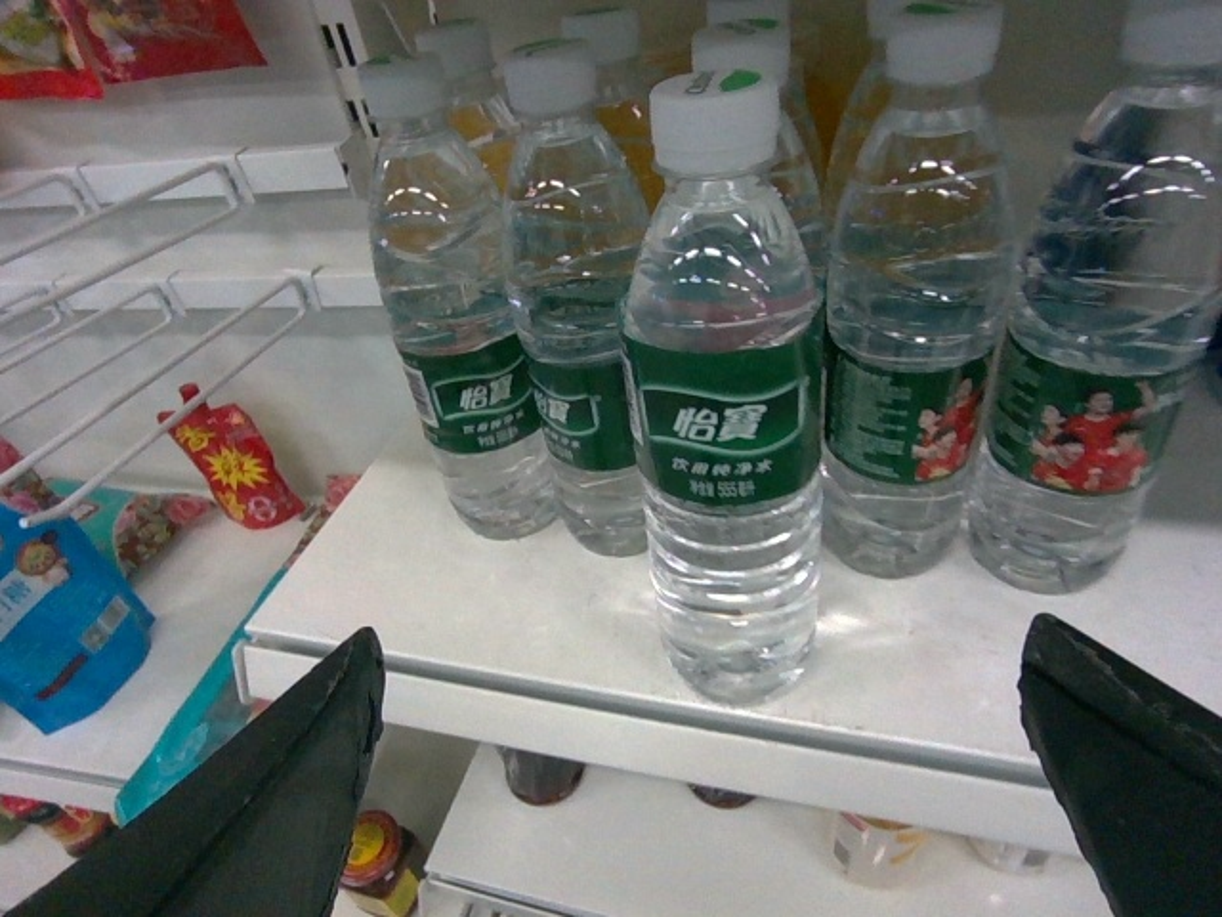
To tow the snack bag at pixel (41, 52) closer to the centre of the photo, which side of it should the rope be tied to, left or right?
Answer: right
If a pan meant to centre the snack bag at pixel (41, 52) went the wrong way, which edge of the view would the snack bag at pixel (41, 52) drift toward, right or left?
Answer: left
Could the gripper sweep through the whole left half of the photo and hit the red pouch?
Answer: yes
